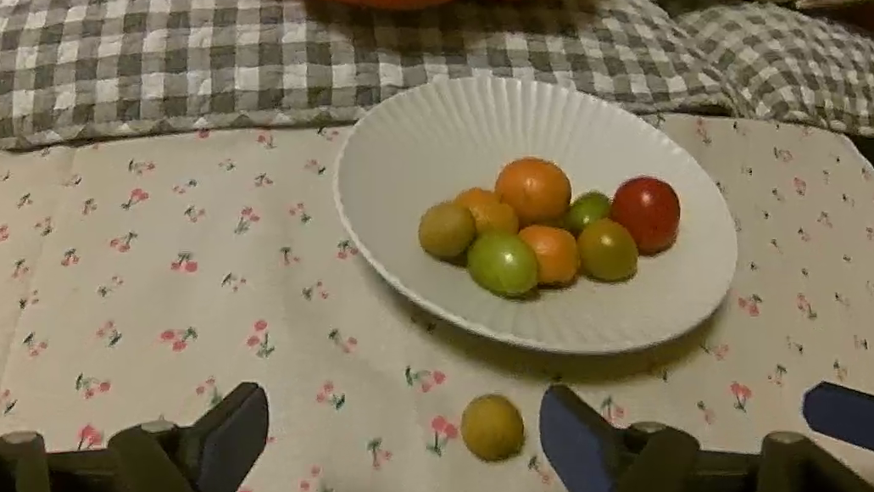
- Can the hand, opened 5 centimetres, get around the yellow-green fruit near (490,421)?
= yes
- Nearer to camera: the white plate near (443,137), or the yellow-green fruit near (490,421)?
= yellow-green fruit
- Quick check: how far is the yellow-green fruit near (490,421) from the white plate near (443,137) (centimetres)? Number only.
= 18.6
